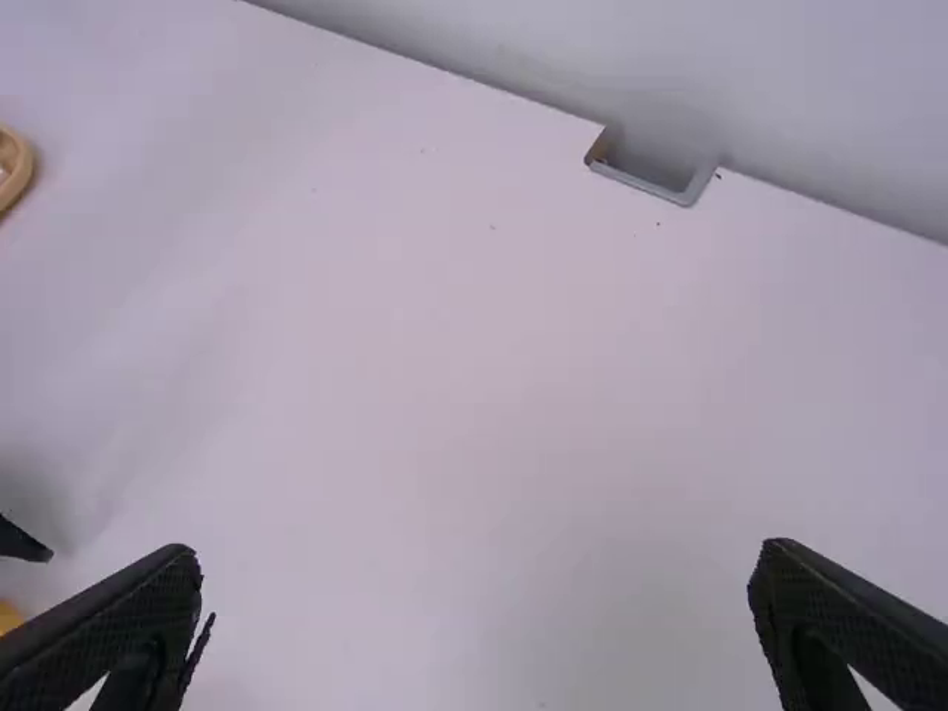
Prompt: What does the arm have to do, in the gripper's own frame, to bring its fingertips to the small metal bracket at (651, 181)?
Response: 0.093 m to the right / 0.024 m up / 0.257 m forward.

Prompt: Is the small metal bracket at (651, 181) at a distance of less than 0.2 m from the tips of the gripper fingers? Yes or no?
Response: No.

